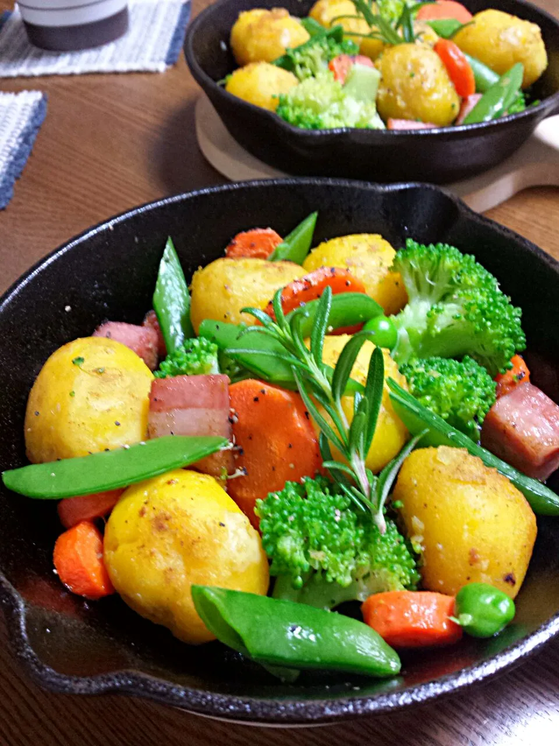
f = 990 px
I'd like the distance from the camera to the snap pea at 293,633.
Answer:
Roughly 20.9cm.
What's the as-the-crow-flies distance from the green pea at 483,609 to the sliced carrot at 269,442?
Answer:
I get 6.4cm.
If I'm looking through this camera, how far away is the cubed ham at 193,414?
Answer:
Approximately 24.1cm.
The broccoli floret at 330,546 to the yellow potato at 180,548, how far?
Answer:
Roughly 3.4cm in a straight line.
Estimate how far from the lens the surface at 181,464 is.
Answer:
Approximately 23.0cm.
